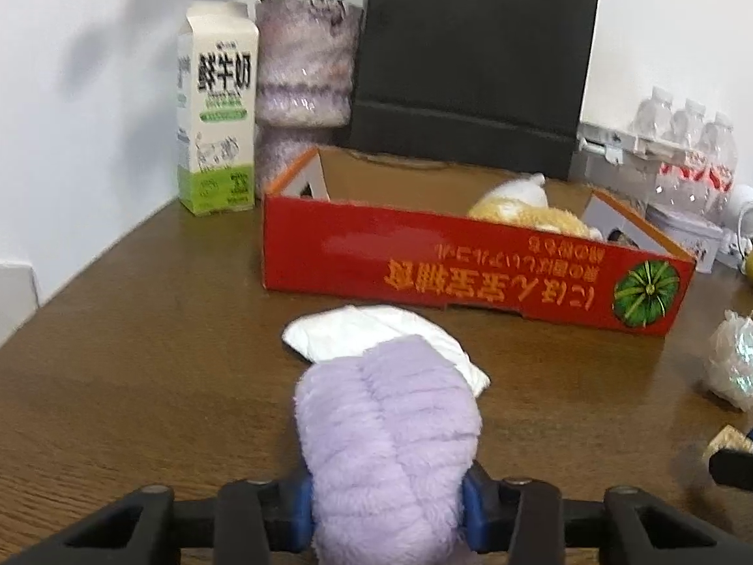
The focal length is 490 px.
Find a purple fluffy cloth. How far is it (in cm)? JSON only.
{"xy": [388, 421], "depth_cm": 13.0}
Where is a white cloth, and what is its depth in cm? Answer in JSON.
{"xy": [348, 330], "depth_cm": 27.9}
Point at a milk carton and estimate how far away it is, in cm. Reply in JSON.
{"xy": [218, 38], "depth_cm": 39.6}
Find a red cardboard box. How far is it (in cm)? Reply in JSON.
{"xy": [352, 224], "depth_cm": 31.2}
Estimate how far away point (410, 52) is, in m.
0.459
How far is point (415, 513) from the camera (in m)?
0.113
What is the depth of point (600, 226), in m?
0.485
